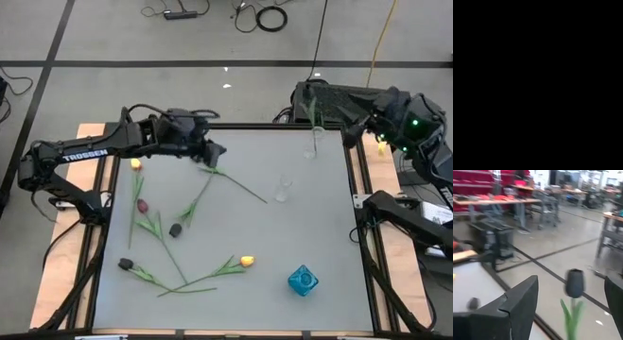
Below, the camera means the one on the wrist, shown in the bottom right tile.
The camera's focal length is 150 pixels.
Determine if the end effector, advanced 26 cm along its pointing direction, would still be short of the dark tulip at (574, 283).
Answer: No.
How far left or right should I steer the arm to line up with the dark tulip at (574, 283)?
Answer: 1.5 cm right.
